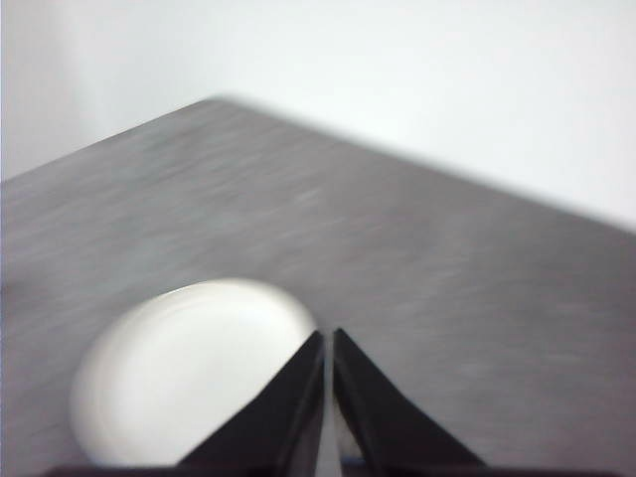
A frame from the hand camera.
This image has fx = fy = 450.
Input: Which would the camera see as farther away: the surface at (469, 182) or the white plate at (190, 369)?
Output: the surface at (469, 182)
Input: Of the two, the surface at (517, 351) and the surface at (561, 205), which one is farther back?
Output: the surface at (561, 205)
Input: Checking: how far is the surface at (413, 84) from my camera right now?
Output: 70.7 centimeters
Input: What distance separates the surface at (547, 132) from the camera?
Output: 62.6 centimeters
